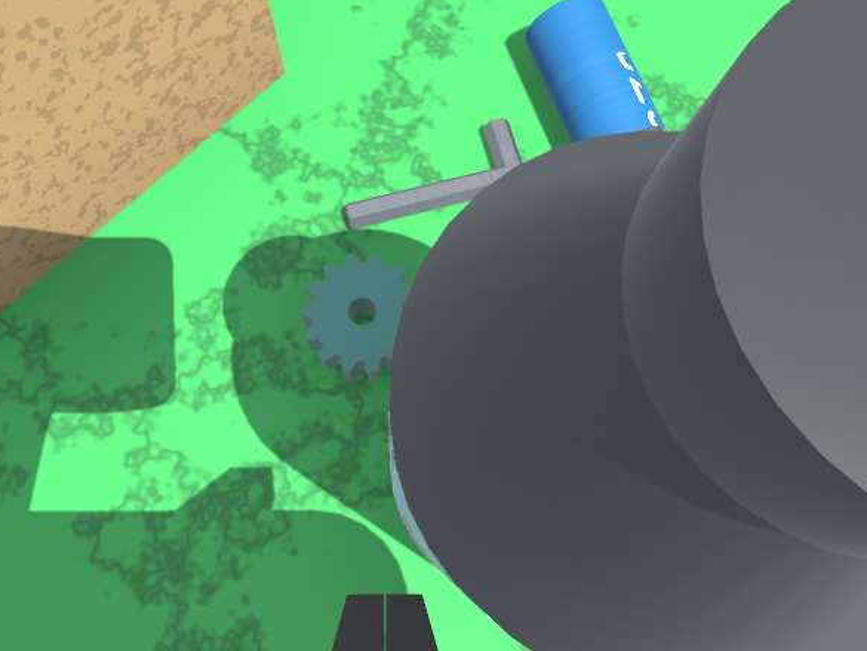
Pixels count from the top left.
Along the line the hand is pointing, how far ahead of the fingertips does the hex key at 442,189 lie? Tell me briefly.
That'd be 11.7 cm.
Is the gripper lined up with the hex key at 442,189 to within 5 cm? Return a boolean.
True
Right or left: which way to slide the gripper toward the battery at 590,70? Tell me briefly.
My answer: right.
